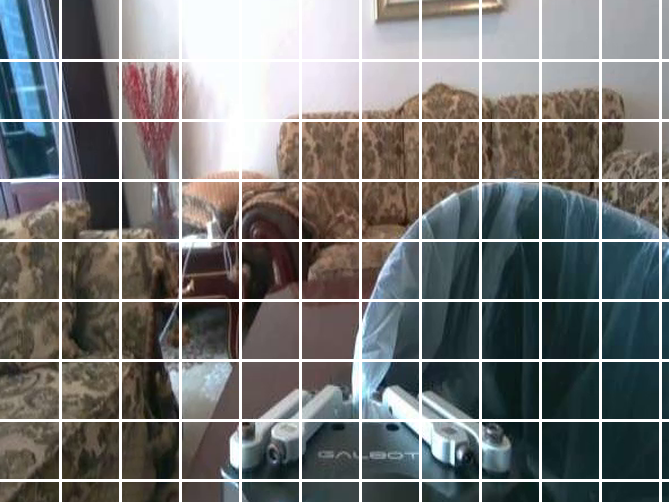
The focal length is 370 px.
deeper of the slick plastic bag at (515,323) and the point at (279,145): The point at (279,145)
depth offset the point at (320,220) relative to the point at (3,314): 0.79 meters
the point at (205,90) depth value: 2.45 meters
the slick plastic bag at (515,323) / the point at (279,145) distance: 2.09 meters
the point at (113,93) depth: 2.47 meters
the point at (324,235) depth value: 1.81 meters
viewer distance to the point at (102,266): 1.16 meters
